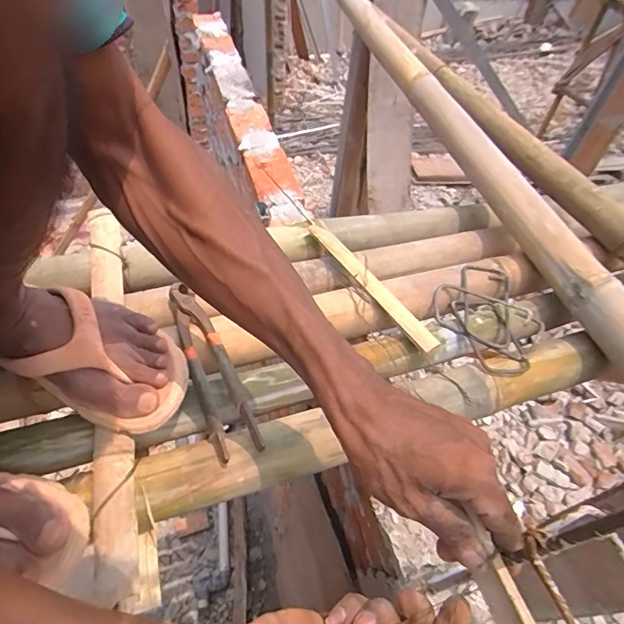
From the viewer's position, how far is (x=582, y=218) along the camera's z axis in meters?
0.634

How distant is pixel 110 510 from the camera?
38.0cm

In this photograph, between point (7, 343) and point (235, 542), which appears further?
point (235, 542)

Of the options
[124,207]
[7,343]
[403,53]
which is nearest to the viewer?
[124,207]

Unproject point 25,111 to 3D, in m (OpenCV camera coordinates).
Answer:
(-0.102, -0.072, 0.155)

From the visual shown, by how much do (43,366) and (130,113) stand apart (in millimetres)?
250

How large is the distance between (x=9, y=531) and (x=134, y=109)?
0.336m

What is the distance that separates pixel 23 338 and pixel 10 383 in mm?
84

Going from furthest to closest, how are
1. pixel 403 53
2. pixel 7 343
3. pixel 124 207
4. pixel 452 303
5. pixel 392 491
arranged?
pixel 403 53 → pixel 452 303 → pixel 7 343 → pixel 124 207 → pixel 392 491

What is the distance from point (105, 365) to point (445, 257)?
1.506 ft

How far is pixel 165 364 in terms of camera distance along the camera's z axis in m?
0.433

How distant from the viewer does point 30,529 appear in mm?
345

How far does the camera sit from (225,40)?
1.116 metres

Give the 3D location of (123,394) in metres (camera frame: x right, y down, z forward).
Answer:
(-0.175, 0.076, 0.403)

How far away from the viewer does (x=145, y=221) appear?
0.297 meters

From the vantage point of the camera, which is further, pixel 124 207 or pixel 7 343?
pixel 7 343

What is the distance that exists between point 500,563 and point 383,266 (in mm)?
399

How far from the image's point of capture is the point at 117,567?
359 mm

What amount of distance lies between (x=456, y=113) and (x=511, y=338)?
40.1cm

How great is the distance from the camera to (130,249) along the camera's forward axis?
1.786 feet

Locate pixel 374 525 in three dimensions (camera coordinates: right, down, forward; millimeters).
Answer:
(67, 230, 470)

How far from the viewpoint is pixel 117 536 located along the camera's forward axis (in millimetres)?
371

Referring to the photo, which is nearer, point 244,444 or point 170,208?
point 170,208
